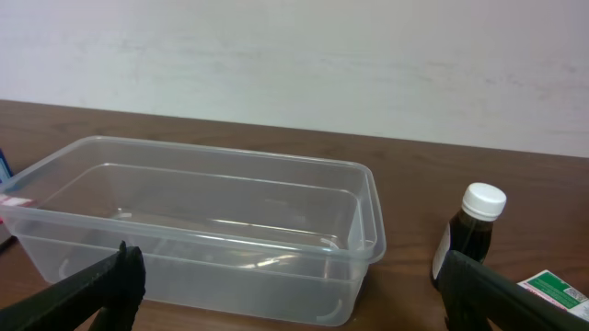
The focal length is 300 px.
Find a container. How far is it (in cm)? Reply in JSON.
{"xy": [252, 224], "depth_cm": 35.8}
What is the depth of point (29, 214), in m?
0.218
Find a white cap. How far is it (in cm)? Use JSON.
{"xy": [485, 198], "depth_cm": 24.5}
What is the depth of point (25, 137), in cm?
53.3
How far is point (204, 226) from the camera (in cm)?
35.6
